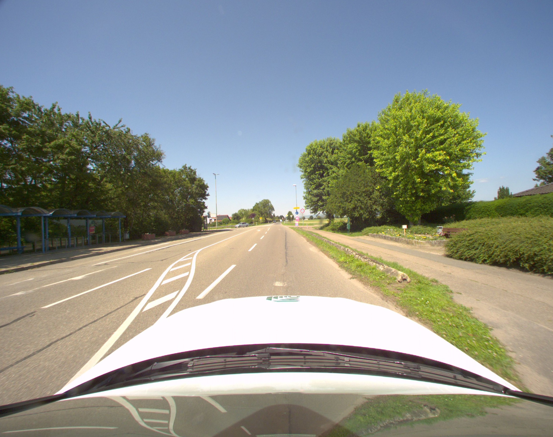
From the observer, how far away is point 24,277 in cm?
704

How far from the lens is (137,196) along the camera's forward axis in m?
23.6

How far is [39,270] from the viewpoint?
329 inches

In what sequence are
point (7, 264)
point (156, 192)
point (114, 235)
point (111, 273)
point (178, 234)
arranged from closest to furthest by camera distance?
point (111, 273) → point (7, 264) → point (114, 235) → point (156, 192) → point (178, 234)

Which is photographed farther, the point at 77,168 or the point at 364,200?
the point at 364,200

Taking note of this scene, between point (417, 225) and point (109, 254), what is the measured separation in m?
24.2

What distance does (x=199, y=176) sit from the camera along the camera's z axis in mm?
33535

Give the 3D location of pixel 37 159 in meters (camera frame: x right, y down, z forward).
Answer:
(-17.33, -4.03, 14.76)

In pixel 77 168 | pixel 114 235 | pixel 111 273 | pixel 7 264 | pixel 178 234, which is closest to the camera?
pixel 111 273

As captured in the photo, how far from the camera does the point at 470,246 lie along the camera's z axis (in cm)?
718

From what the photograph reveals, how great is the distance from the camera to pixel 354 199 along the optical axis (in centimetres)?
2049

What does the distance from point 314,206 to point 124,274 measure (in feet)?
93.0

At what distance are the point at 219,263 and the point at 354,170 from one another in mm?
18819

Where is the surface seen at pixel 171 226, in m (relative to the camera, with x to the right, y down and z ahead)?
(-16.02, 1.26, 30.44)

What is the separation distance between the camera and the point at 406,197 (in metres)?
19.1

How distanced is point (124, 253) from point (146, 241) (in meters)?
8.15

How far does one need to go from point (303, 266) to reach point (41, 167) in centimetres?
1911

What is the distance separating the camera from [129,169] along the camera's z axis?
17.8 m

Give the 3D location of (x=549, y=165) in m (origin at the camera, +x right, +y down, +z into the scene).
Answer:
(29.55, -5.64, 22.76)

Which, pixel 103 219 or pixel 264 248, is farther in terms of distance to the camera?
pixel 103 219

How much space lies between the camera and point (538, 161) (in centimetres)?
2411

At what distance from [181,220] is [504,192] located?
133 ft

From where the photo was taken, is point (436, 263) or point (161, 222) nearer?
point (436, 263)
